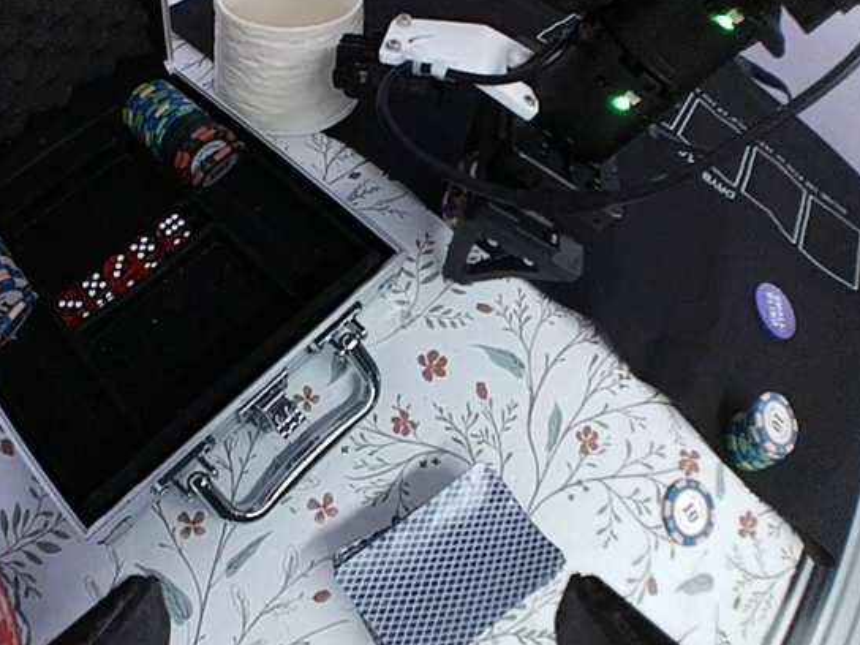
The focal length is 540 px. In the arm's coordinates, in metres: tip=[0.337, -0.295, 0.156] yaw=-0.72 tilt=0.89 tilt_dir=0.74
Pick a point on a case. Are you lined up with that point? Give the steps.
Case: at (2, 70)
Spot straight below the gripper: (320, 588)
Error right in the picture: about -0.186 m
Error up in the picture: about 0.228 m
Picture right, in the arm's axes = (cos(yaw), sin(yaw)) = (cos(-0.72), sin(-0.72)) = (0.752, -0.659)
Picture up, in the arm's axes = (-sin(yaw), cos(yaw)) = (0.659, 0.752)
Move = error right * picture right + error up * picture up = -0.186 * (0.752, -0.659) + 0.228 * (0.659, 0.752) = (0.010, 0.294) m
Target = tip + move = (0.337, -0.295) + (0.010, 0.294) = (0.347, -0.001) m
Length of the move = sqrt(0.010^2 + 0.294^2) = 0.294 m
Lined up (within 0.02 m)? 0.294 >= 0.02, so no
